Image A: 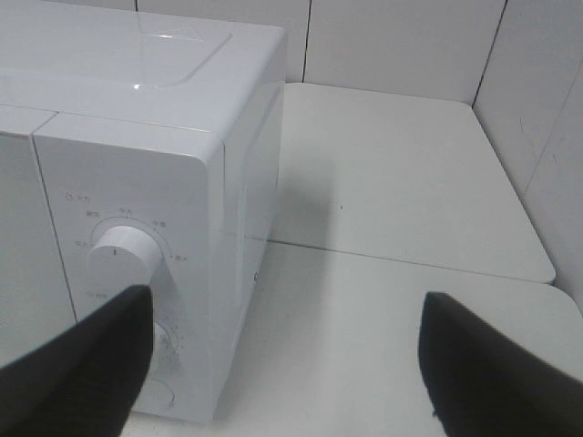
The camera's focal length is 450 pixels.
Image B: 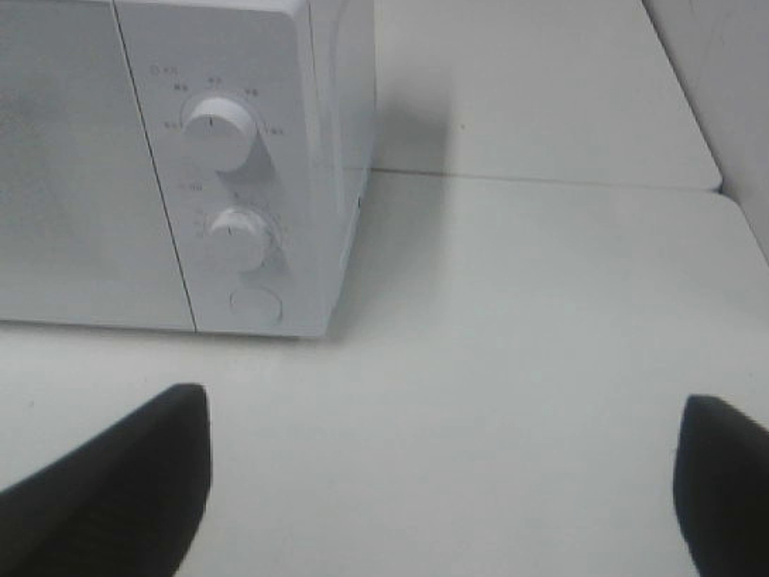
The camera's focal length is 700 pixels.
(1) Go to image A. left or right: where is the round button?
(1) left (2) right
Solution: 1
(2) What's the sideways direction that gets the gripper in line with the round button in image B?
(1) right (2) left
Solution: 2
